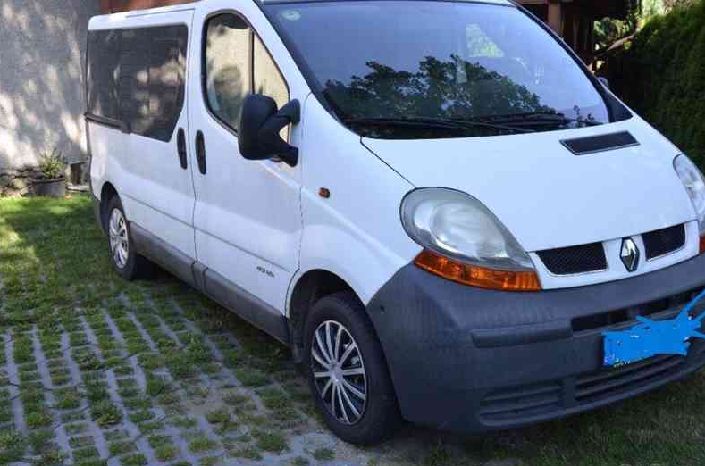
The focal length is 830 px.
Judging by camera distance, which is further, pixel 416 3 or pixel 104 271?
pixel 104 271

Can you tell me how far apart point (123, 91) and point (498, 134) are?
3.22 metres

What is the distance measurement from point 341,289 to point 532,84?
1.43 m

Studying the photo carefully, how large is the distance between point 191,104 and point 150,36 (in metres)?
0.95

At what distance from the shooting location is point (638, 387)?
3366mm

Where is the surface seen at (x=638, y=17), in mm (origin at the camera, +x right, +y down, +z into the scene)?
(4756, -3591, 13797)

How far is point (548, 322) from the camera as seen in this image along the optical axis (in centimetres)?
304

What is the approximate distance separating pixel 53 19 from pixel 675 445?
9.05 metres

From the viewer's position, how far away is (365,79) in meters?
3.87

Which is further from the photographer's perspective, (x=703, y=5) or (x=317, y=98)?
(x=703, y=5)

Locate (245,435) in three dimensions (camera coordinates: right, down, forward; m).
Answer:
(-0.49, 0.93, 3.79)

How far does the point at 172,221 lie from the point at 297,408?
164cm

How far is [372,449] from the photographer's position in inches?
142

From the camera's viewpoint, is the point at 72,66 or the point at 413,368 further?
the point at 72,66

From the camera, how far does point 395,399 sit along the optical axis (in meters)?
3.40

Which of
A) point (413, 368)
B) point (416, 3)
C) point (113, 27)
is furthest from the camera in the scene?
point (113, 27)

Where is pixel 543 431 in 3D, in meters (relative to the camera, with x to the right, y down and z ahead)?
(0.85, 0.88, 3.68)

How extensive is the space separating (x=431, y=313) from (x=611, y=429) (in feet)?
3.88

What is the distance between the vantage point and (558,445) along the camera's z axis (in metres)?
3.54

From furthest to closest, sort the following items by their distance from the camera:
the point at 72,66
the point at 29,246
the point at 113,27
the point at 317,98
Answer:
the point at 72,66 > the point at 29,246 > the point at 113,27 > the point at 317,98

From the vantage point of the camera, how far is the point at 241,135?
370 cm

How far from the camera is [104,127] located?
6.28 m

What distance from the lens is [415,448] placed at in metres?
3.63
